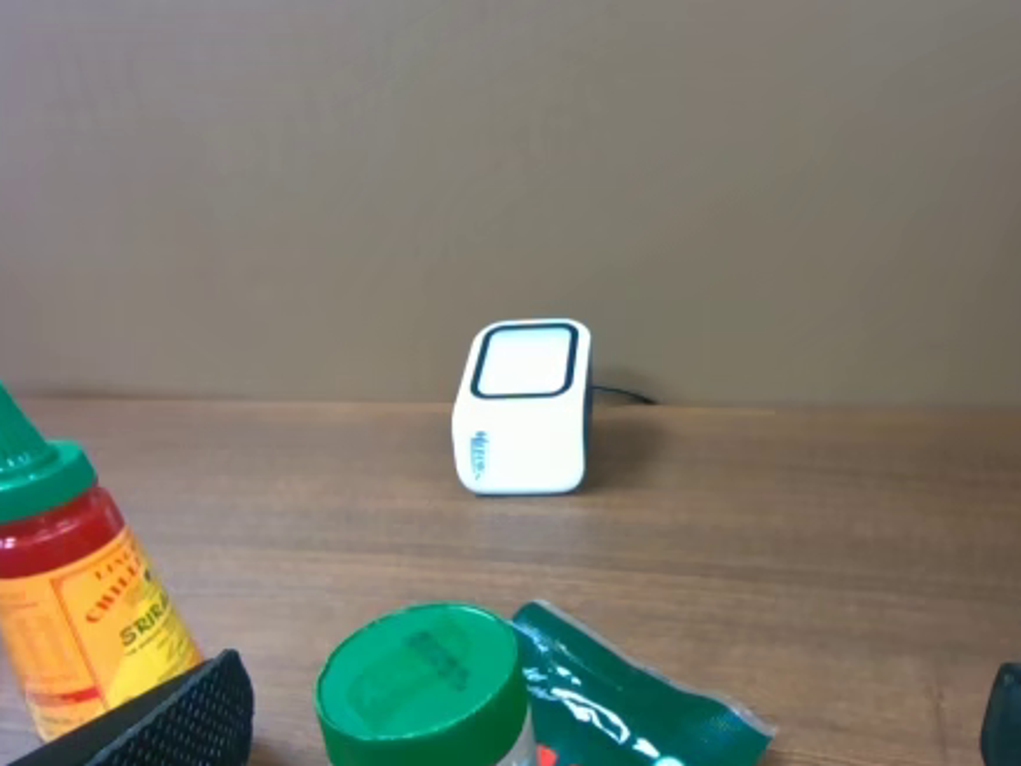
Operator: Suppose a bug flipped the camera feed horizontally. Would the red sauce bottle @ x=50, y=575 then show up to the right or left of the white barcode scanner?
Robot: right
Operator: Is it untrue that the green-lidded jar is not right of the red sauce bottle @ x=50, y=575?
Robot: yes
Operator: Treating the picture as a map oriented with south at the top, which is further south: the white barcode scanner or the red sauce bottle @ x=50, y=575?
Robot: the white barcode scanner
